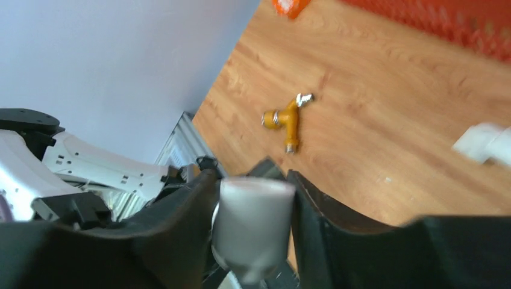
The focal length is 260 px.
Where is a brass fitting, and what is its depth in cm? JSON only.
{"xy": [277, 118], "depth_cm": 49.6}
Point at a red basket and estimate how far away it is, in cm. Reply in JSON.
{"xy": [470, 22], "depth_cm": 26.0}
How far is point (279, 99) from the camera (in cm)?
54.2
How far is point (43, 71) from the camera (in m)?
0.560
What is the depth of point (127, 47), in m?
0.618
